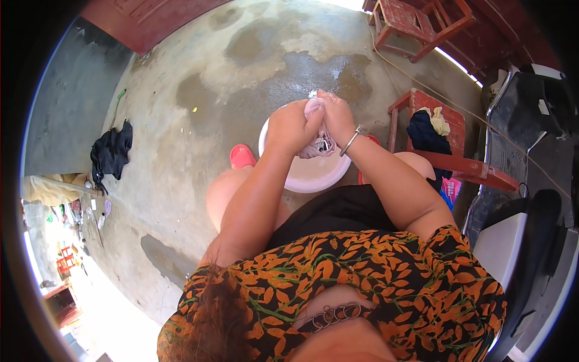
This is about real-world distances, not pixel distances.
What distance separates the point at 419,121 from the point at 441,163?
140 millimetres

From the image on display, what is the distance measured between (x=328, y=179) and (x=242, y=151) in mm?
379

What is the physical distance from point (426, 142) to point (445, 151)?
8.5cm

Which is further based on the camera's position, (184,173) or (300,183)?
(184,173)

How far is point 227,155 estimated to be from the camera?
0.785m

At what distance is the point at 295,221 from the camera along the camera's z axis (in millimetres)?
434

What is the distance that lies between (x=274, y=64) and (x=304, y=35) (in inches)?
9.77

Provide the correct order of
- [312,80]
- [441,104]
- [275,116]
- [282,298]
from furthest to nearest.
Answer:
1. [312,80]
2. [441,104]
3. [275,116]
4. [282,298]

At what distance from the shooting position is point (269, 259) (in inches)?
9.39

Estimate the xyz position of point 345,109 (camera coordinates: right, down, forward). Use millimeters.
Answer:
(77, -143, 314)

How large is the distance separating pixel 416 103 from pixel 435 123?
131mm

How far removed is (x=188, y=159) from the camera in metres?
0.781

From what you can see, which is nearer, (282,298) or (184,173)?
(282,298)

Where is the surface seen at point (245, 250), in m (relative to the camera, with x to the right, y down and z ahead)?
(-0.086, 0.095, 0.258)

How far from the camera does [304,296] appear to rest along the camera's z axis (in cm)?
18.0

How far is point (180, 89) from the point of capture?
2.486 feet

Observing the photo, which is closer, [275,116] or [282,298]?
[282,298]

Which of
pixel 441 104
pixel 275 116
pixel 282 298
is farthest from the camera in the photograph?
pixel 441 104

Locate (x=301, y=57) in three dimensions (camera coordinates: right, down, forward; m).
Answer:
(-0.011, -0.647, 0.768)

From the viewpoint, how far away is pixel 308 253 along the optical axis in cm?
23.9

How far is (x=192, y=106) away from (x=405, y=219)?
1008mm

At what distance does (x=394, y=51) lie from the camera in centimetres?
70.8

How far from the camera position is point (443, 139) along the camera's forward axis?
428mm
